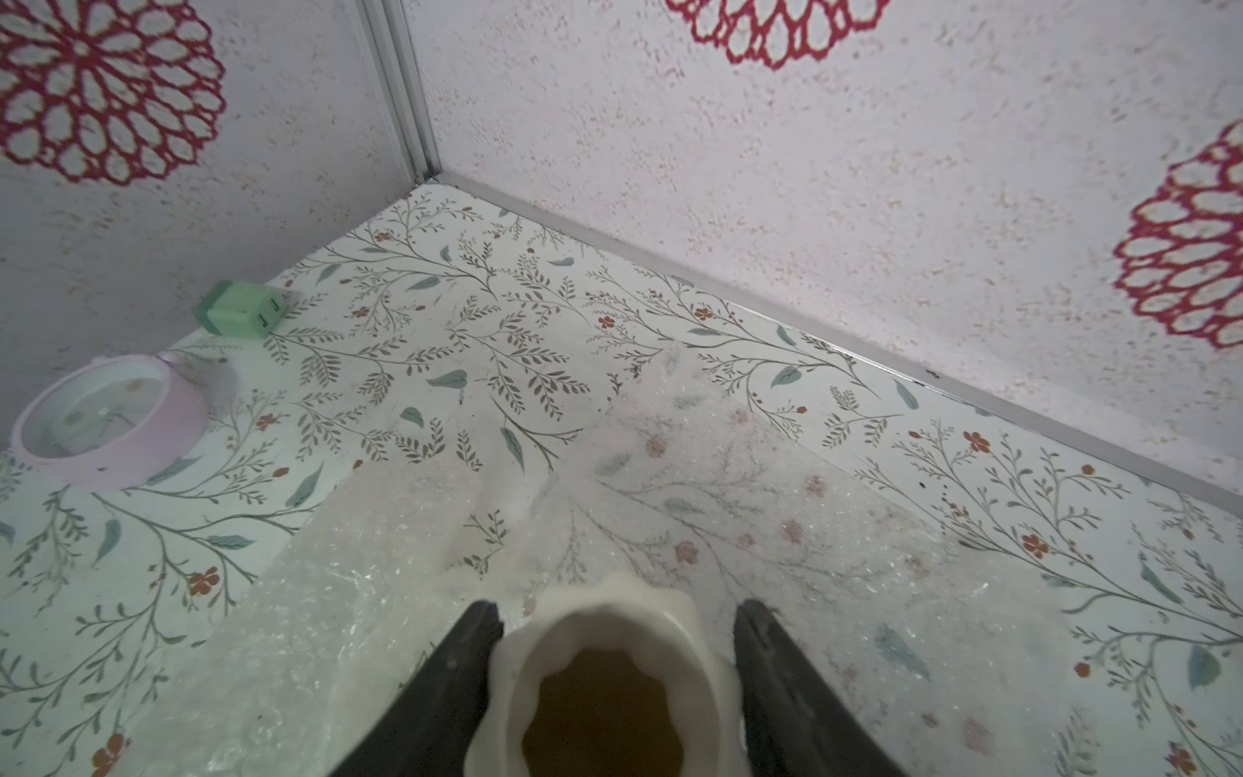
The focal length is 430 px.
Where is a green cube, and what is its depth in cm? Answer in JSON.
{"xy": [243, 310], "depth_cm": 35.2}
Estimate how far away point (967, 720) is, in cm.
23.7
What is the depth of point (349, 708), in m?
0.18
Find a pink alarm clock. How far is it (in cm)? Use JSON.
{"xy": [108, 417], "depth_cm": 29.3}
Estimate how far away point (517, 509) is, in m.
0.29
